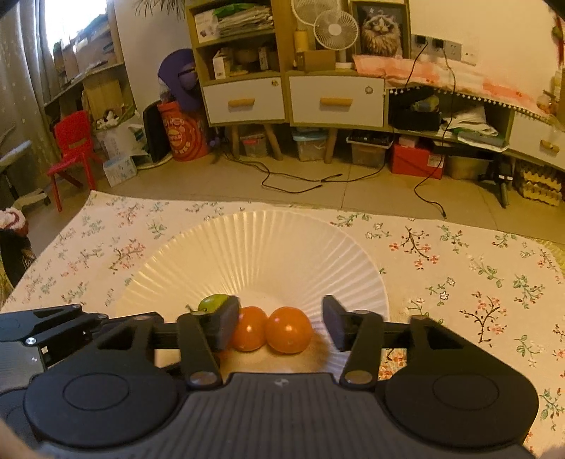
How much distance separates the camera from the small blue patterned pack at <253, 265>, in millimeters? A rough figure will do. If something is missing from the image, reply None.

None

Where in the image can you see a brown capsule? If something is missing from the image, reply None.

None

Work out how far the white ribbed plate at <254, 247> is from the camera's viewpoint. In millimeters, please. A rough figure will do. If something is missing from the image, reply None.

approx. 245 millimeters

